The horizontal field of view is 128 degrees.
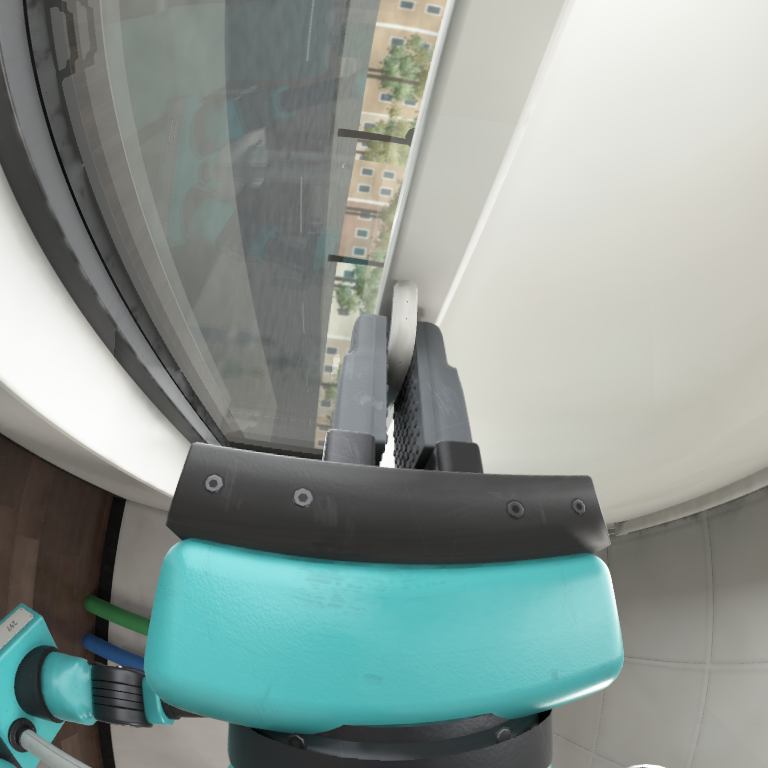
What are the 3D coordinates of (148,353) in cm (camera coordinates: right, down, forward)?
(-32.3, -4.2, 39.5)

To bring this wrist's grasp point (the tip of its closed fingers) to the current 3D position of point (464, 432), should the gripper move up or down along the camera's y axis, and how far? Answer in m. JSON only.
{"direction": "down", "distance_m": 0.023}

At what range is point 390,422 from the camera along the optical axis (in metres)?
0.211

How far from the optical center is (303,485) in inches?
2.45

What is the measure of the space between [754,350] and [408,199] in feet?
0.761

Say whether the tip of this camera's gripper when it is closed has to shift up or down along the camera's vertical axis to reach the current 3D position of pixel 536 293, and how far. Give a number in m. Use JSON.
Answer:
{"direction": "up", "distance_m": 0.024}

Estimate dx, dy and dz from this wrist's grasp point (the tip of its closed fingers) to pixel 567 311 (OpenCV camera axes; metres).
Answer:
(0.073, -0.020, -0.004)

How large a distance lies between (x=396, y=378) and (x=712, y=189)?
0.131 meters

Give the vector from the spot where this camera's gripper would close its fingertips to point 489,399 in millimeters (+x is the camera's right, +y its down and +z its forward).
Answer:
(60, 19, 65)

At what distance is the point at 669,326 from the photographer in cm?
12.4

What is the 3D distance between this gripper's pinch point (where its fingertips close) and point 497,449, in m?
0.179

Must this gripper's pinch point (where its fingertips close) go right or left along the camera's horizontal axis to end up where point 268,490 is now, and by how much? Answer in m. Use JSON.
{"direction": "left", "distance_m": 0.024}

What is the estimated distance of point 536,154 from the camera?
0.240 ft

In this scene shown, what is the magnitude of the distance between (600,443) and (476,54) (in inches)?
11.62

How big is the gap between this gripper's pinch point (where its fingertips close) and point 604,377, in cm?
12.7

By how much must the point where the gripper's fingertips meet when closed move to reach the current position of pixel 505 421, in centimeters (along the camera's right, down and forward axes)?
(8.0, 3.6, 9.1)

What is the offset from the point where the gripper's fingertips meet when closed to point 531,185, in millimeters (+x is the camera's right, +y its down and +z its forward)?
(40, -47, -49)

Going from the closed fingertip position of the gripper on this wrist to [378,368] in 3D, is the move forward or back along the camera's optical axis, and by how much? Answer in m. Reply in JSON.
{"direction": "back", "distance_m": 0.033}

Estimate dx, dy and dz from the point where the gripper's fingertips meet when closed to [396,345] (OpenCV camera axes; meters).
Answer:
(0.001, -0.001, -0.027)

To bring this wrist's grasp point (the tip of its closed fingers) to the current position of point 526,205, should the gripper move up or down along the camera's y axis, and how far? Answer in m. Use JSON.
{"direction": "up", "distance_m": 0.044}
